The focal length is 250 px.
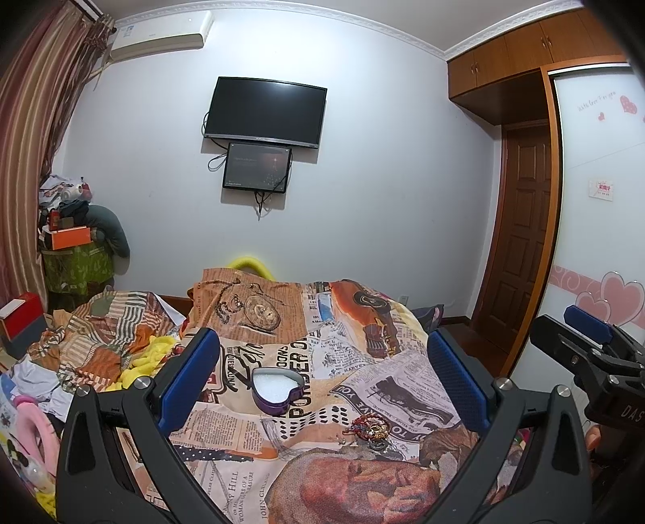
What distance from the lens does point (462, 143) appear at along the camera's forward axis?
5.718 ft

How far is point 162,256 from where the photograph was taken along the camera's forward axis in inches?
56.36

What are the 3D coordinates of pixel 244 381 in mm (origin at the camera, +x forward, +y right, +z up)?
(425, -153, -238)

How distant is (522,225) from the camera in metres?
1.576

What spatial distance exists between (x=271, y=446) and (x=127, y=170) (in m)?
1.806

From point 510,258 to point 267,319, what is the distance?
80.20 inches

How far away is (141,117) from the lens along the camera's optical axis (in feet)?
3.785

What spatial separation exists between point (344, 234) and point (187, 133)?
128.9 centimetres

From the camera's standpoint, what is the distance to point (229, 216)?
1.492 m

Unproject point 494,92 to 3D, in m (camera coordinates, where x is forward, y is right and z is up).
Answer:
(1.206, 1.295, 1.261)

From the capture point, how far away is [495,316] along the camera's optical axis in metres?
1.789

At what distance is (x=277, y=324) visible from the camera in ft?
2.525

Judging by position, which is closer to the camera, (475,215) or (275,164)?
(275,164)

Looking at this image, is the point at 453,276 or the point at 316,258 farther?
the point at 453,276

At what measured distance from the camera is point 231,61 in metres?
1.209

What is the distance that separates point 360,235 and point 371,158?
55.1cm

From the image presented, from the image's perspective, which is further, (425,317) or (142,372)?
(425,317)

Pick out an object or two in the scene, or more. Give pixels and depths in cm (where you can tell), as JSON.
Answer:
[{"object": "purple heart-shaped box", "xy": [277, 389], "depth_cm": 40.3}, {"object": "newspaper-print bedspread", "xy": [363, 383], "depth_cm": 42.7}, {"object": "door", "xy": [520, 242], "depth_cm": 159.5}, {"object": "red box", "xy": [22, 323]}, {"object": "cluttered green bin", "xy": [79, 262]}, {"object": "wardrobe", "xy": [597, 202]}]
